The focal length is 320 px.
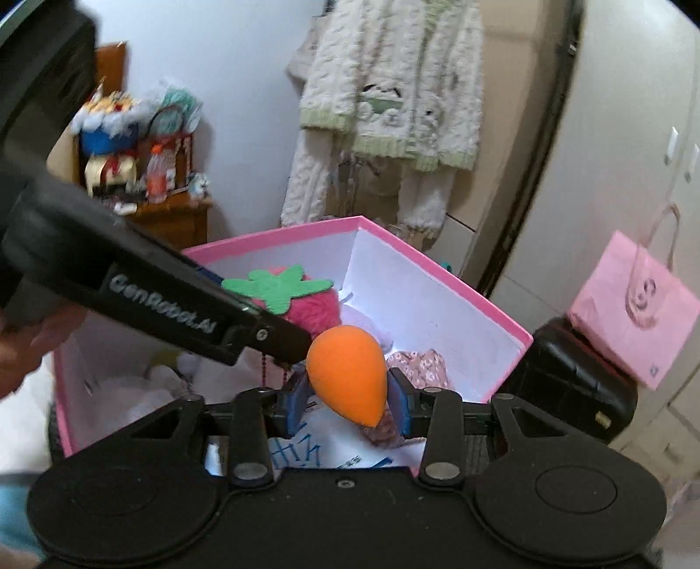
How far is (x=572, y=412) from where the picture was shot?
61.2 cm

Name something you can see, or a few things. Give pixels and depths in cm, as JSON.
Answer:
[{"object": "black case", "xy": [573, 377], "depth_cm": 60.9}, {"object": "knit sweater", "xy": [385, 110], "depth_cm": 71.3}, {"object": "orange egg-shaped sponge", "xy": [348, 374], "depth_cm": 13.1}, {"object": "strawberry", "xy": [306, 302], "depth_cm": 16.3}, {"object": "box", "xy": [438, 272], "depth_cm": 27.2}]

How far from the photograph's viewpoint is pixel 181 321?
0.08m

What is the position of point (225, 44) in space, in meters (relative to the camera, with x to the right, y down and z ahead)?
(-0.444, -0.974, 0.875)

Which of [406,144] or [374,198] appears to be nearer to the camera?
[406,144]

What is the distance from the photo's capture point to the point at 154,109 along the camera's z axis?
801mm

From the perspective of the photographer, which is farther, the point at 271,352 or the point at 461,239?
the point at 461,239

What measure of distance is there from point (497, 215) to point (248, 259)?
1015 millimetres

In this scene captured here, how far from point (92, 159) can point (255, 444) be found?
3.783 ft

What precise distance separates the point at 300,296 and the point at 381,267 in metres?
0.17

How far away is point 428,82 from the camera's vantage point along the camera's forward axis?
2.375ft

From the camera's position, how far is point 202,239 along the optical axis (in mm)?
980

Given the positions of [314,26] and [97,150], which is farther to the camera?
[314,26]

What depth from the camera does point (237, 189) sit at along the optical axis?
1316mm

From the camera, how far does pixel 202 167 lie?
1167 millimetres

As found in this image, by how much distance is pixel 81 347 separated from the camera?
16.9cm

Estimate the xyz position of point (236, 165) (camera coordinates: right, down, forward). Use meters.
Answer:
(-0.455, -0.593, 1.246)

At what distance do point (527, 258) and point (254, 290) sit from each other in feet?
2.93
